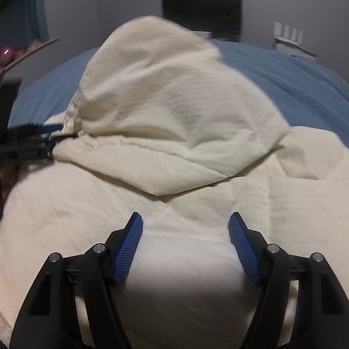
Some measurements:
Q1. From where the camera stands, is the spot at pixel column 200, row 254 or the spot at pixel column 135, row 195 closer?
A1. The spot at pixel column 200, row 254.

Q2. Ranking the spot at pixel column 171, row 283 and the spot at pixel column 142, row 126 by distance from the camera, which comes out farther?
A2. The spot at pixel column 142, row 126.

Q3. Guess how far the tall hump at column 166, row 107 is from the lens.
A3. About 0.149 meters.

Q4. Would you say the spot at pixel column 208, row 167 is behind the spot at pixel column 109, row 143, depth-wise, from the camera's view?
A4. No.

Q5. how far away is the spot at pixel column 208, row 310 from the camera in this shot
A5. About 0.069 meters.

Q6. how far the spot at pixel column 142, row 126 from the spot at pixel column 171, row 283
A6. About 0.136 meters.

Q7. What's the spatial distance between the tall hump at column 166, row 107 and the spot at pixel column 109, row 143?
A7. About 0.071 meters.

